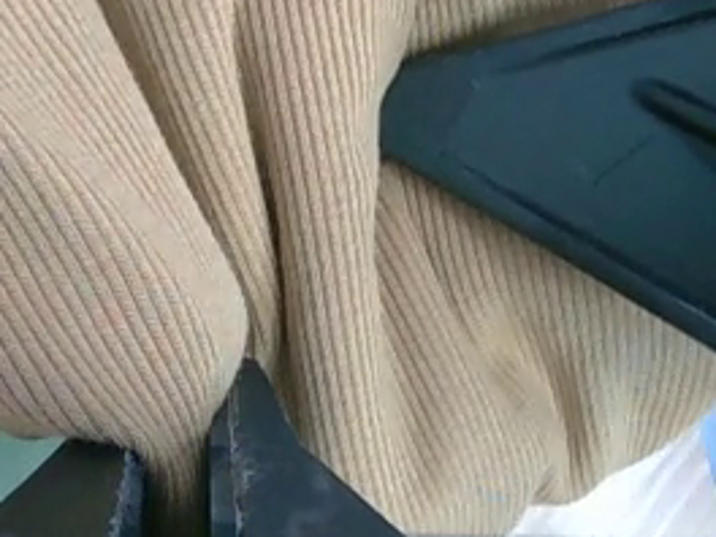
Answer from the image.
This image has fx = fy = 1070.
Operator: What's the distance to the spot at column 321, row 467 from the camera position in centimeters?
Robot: 10.1
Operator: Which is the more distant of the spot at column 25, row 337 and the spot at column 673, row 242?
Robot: spot at column 673, row 242
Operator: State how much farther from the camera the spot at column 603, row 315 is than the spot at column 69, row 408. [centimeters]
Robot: 5.5
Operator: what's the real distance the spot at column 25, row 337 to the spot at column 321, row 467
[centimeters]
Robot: 3.2
